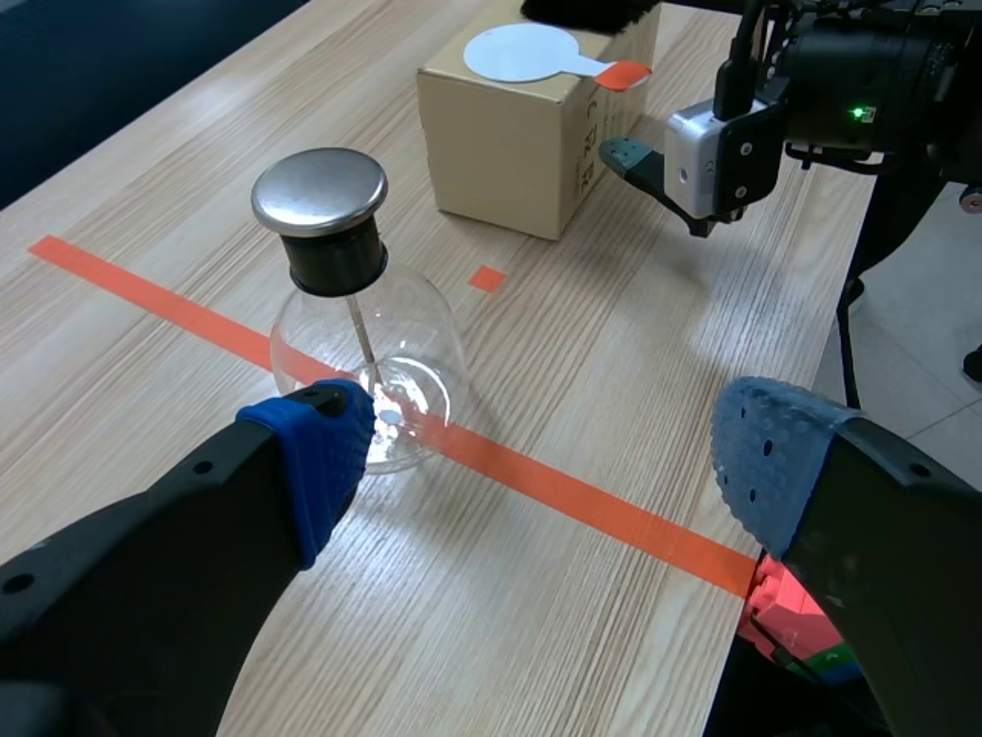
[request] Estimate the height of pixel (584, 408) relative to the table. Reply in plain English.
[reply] Its height is 0.0 cm.
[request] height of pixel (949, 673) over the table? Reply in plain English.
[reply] It's 20.2 cm up.
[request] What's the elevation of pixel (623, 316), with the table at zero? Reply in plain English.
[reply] It's 0.0 cm up.
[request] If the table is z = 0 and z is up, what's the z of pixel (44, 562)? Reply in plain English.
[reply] It's 22.5 cm up.
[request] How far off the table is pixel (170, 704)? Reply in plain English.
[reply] Its height is 20.3 cm.
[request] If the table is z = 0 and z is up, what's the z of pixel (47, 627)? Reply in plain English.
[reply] Its height is 22.7 cm.
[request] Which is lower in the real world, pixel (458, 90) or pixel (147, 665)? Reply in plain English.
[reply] Pixel (458, 90) is lower.
